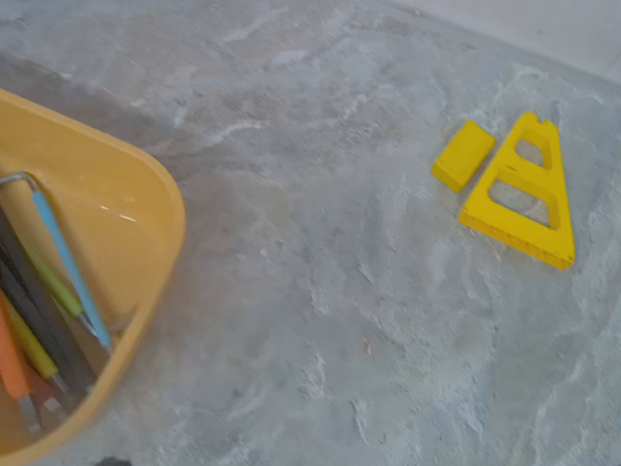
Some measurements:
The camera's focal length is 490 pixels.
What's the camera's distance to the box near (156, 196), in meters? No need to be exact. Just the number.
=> 0.32
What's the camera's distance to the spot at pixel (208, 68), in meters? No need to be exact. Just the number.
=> 0.42
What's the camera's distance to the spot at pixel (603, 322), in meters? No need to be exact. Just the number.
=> 0.37
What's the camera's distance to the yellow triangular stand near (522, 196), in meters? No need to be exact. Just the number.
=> 0.41
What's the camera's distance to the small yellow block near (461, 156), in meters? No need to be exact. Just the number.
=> 0.40
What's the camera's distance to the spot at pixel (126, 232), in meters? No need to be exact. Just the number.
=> 0.35
